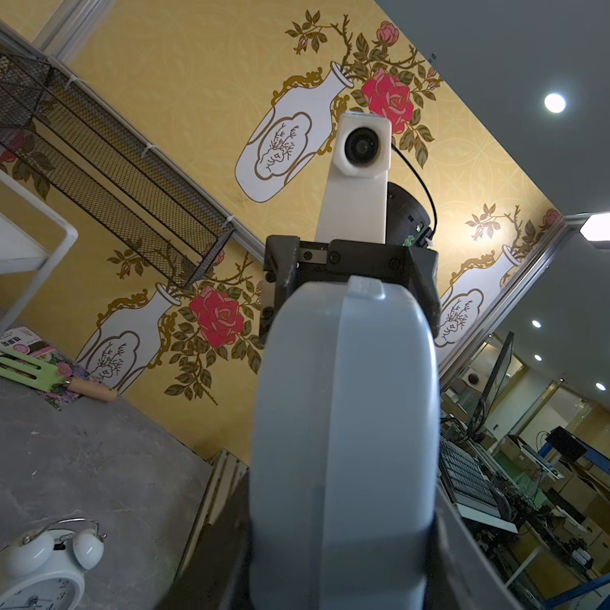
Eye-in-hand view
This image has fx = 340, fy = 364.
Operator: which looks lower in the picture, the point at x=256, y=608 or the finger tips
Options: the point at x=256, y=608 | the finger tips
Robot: the point at x=256, y=608
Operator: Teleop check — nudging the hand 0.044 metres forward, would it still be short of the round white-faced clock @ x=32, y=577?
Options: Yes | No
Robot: Yes
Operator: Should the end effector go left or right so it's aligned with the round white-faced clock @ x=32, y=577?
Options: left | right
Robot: left
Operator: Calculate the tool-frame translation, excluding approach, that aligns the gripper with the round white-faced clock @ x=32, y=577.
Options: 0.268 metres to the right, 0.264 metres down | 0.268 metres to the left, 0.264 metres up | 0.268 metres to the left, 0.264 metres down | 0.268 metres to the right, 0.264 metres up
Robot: 0.268 metres to the left, 0.264 metres down
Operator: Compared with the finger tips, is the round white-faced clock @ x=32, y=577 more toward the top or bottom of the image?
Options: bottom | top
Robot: bottom
